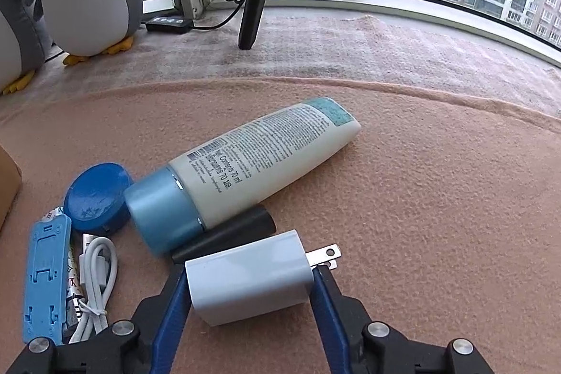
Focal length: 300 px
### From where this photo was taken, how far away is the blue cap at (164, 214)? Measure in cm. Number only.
13.4

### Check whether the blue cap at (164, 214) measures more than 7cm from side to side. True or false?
False.

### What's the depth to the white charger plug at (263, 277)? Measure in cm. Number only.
10.5

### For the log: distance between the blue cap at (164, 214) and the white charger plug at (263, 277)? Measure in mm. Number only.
57

